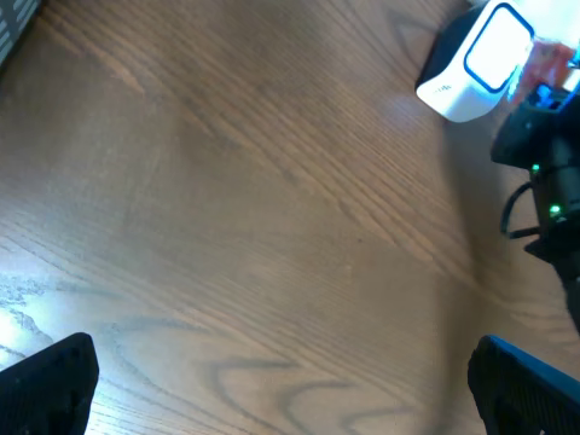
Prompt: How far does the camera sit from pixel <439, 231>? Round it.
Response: 54 cm

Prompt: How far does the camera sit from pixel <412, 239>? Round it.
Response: 52 cm

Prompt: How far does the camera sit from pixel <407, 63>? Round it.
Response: 51 cm

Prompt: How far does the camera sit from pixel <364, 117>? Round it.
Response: 48 cm

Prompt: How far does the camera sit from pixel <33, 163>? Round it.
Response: 34 cm

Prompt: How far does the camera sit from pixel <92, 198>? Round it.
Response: 36 cm

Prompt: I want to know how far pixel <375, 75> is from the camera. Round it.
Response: 49 cm

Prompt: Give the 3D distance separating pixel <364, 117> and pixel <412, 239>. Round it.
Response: 17 cm

